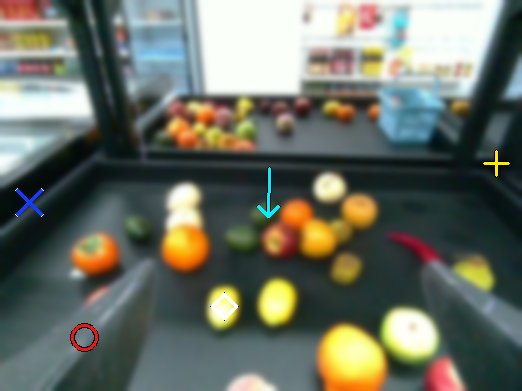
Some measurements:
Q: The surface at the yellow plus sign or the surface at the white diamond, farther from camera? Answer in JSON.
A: {"estimate": "surface at the yellow plus sign"}
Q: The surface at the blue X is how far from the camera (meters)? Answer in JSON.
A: {"estimate_m": 0.830}
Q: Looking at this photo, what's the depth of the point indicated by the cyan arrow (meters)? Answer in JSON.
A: {"estimate_m": 0.834}
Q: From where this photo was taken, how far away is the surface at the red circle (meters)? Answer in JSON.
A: {"estimate_m": 0.067}
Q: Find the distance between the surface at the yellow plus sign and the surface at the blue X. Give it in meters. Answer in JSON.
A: {"estimate_m": 1.400}
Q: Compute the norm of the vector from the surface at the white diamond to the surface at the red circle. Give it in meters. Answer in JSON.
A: {"estimate_m": 0.532}
